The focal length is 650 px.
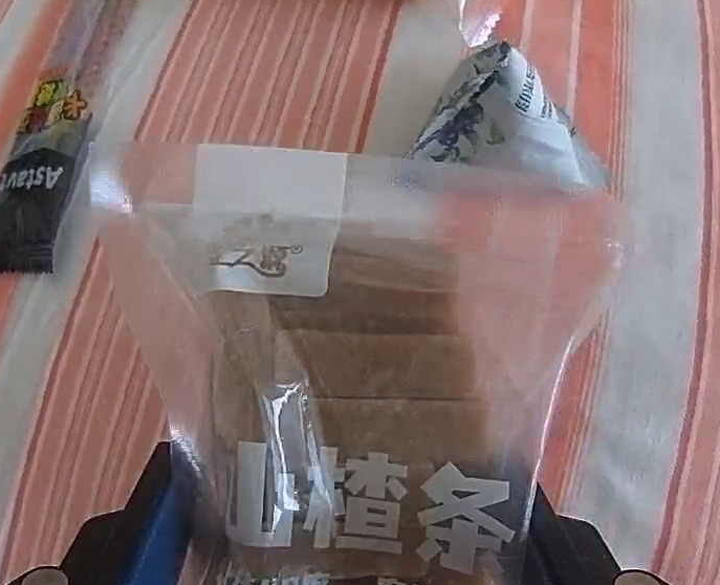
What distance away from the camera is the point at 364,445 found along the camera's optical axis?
0.316ft

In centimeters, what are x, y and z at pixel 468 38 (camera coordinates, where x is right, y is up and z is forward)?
(3.7, 8.4, 20.2)

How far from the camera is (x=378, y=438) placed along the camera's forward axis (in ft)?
0.317

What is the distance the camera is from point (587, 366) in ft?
0.544

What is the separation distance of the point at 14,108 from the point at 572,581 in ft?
0.843

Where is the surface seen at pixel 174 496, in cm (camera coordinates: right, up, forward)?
(-2.9, -3.2, 9.6)

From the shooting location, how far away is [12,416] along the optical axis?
7.52 inches

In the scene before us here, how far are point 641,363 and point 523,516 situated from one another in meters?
0.087

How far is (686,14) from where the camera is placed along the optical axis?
19.1 cm

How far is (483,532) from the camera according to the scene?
9.3cm

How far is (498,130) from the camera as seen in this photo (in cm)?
15.8

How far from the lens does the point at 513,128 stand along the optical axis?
155 millimetres

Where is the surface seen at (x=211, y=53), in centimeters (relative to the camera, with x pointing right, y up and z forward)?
(-5.3, 8.6, 21.9)

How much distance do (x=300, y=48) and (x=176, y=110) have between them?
0.158ft

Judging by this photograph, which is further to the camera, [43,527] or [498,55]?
[43,527]

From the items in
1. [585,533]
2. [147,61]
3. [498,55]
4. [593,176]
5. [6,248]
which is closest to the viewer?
[585,533]

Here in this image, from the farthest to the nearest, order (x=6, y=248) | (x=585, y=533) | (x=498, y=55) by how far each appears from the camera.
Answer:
(x=6, y=248), (x=498, y=55), (x=585, y=533)

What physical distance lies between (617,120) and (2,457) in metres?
0.226

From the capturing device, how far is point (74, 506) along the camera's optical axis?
0.586 ft

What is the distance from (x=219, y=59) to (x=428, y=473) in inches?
6.95

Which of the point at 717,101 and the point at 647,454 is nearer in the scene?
the point at 647,454

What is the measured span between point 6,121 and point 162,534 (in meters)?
0.211
